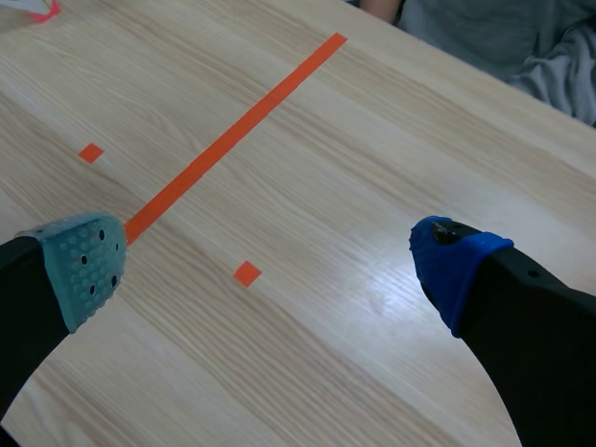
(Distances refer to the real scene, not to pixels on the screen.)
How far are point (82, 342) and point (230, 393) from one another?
5.28 inches

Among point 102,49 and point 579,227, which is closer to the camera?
point 579,227

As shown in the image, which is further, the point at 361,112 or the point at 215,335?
the point at 361,112

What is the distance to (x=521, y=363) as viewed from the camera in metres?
0.077

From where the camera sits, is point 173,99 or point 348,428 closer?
point 348,428

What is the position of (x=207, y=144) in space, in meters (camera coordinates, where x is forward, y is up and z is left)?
(0.411, 0.087, 0.099)

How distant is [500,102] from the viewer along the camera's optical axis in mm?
461

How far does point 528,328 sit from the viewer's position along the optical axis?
0.074m

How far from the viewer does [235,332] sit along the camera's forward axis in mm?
327

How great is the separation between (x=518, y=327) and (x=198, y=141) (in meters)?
0.386

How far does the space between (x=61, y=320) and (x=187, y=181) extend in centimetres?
30.9

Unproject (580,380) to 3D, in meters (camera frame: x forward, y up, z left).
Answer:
(0.063, -0.027, -0.049)

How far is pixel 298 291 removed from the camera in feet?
1.134

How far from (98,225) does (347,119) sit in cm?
37.3

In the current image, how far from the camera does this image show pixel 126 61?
0.459m

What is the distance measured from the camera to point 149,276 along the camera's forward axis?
13.57 inches

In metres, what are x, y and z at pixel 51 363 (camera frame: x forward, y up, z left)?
(0.310, -0.115, 0.204)

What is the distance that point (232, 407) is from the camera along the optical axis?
0.302 metres

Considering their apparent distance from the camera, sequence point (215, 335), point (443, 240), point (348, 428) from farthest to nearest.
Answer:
1. point (215, 335)
2. point (348, 428)
3. point (443, 240)

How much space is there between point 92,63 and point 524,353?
53.1 centimetres

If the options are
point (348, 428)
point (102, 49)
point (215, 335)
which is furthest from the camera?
point (102, 49)

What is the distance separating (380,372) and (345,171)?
0.669 ft

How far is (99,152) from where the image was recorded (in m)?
0.400
